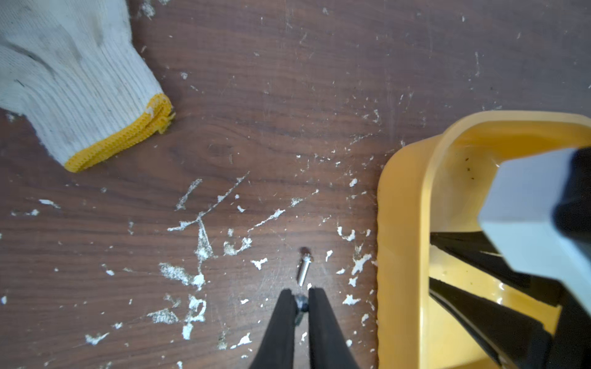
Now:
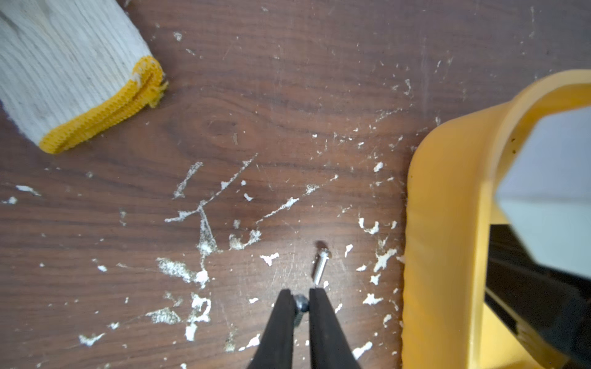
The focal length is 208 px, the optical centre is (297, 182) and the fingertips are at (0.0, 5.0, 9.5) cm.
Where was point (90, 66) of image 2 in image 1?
[111, 100]
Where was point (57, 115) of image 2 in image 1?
[81, 140]
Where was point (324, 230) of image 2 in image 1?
[307, 238]
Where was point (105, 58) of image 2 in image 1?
[124, 94]
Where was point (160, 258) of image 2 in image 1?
[162, 263]
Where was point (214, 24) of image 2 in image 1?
[214, 66]
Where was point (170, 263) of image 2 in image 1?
[171, 267]
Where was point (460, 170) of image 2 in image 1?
[410, 186]
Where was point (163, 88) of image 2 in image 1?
[171, 118]
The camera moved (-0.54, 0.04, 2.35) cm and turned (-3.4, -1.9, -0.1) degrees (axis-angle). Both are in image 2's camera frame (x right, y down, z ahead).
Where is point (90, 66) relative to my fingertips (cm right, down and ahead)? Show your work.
Same point in image 1: (111, 100)
Lens distortion: small
Corrected for the turn = (111, 100) rotated by (3.4, 1.9, 0.1) degrees = (119, 88)
Disparity in x = 119 - 90 = 29 px
Pixels from centre = 119 - 297 = -178 px
Depth = (focal length * move right - pixels from centre * move ahead) / disparity = (208 * (-0.54) - (-178) * 2.35) / 29 = (-112.32 - (-418.3)) / 29 = 305.98 / 29 = 10.6 cm
Right of the camera ≈ -10.6 cm
Down from the camera ≈ -5.6 cm
From the fingertips = (right, down, depth) - fingertips = (-10.6, -5.6, 10.6) - (0.0, 5.0, 9.5) = (-10.6, -10.6, 1.1) cm
Between the fingers? no
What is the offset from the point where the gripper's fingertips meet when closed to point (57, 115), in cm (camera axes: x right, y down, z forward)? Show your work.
Same point in image 1: (81, 140)
Lens distortion: small
Corrected for the turn = (81, 140) rotated by (3.4, 1.9, 0.1) degrees = (92, 128)
Disparity in x = 92 - 57 = 35 px
Pixels from centre = 92 - 297 = -205 px
Depth = (focal length * move right - pixels from centre * move ahead) / disparity = (208 * (-0.54) - (-205) * 2.35) / 35 = (-112.32 - (-481.75)) / 35 = 369.43 / 35 = 10.6 cm
Right of the camera ≈ -12.3 cm
Down from the camera ≈ -3.2 cm
From the fingertips = (right, down, depth) - fingertips = (-12.3, -3.2, 10.6) - (0.0, 5.0, 9.5) = (-12.3, -8.2, 1.1) cm
Between the fingers? no
